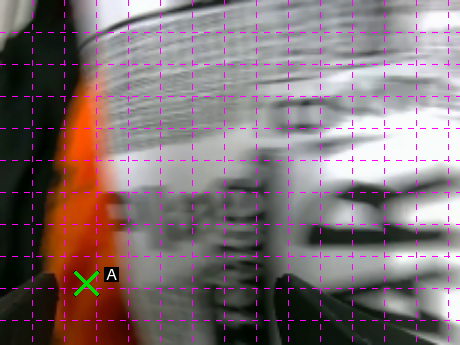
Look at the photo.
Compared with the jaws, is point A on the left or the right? Left.
